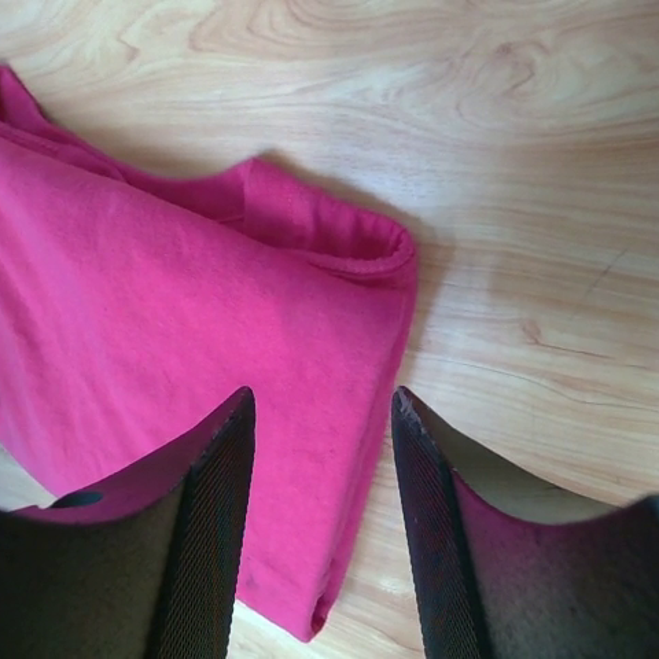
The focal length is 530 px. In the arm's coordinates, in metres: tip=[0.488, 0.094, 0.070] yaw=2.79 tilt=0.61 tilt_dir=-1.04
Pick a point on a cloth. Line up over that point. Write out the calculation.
Cloth: pixel (128, 295)
Spot straight below the gripper: (360, 360)
Offset right in the image ≈ -0.092 m
Offset up in the image ≈ 0.005 m
Image right, in the arm's axes = (cos(yaw), sin(yaw)) = (cos(2.79), sin(2.79)) = (-0.939, 0.344)
Image up, in the arm's axes = (-sin(yaw), cos(yaw)) = (-0.344, -0.939)
Move = offset right × image right + offset up × image up = -0.092 × (-0.939, 0.344) + 0.005 × (-0.344, -0.939) = (0.085, -0.036) m
Target = tip + move = (0.488, 0.094) + (0.085, -0.036) = (0.573, 0.058) m
Distance to move = √(0.085² + (-0.036)²) = 0.092 m
Lined up before the move (within 0.02 m)? 0.092 ≥ 0.02, so no
